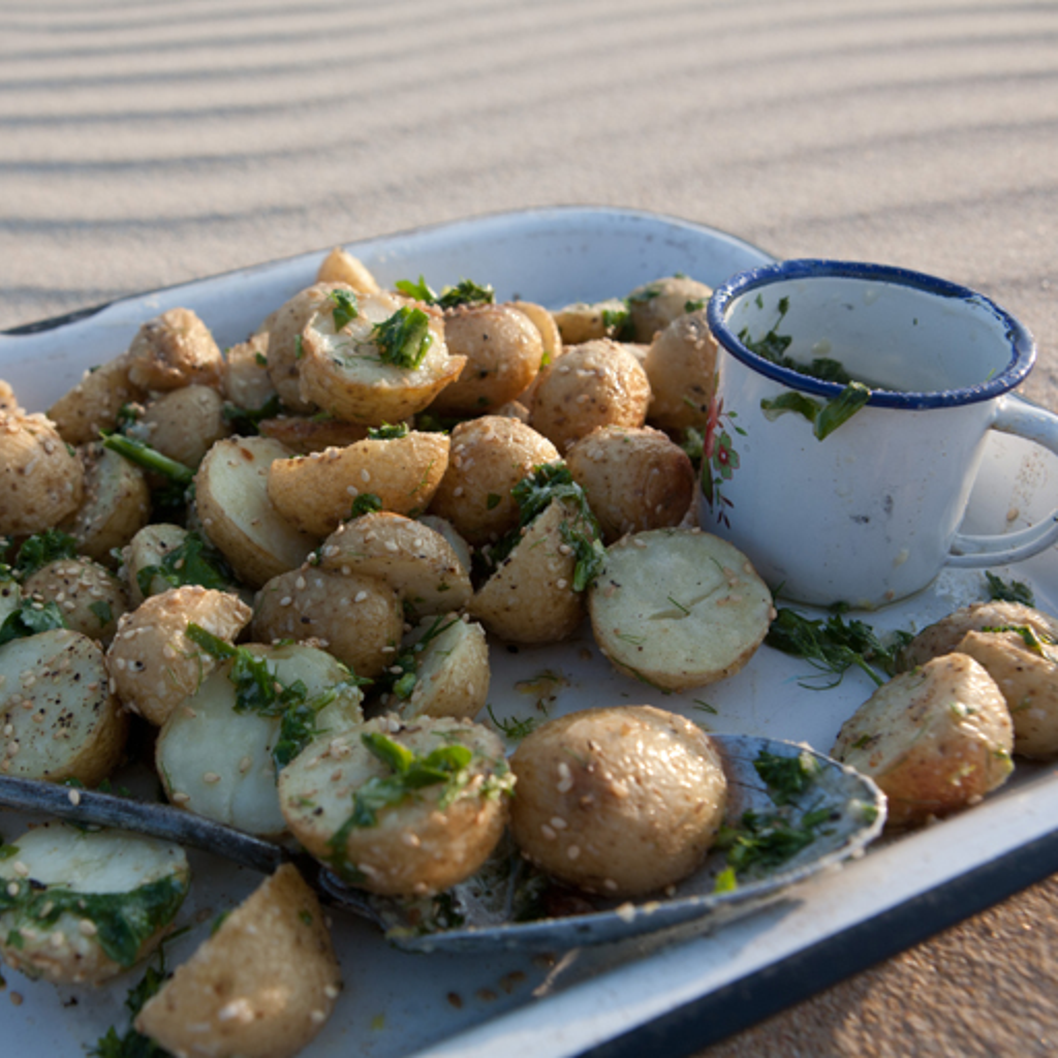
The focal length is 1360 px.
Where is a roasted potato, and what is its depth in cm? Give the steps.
Location: (410, 821)
Edge pixels: (282, 806), (507, 798)
Span in pixels = sqrt((507 - 282)**2 + (806 - 798)**2) = 225 px
Physical span ~ 4.1 cm
Distance from the camera = focal length * physical span / span in pixels = 1360 * 4.1 / 225 = 24.8 cm
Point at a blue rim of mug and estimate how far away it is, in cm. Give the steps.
Location: (877, 275)
Edge pixels: (711, 304), (1034, 358)
Span in pixels = sqrt((1034 - 711)**2 + (358 - 304)**2) = 327 px
Physical span ~ 7.5 cm
Distance from the camera = focal length * physical span / span in pixels = 1360 * 7.5 / 327 = 31.2 cm
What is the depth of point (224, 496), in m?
0.325
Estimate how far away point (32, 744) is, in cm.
29.2
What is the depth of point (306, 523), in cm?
32.5
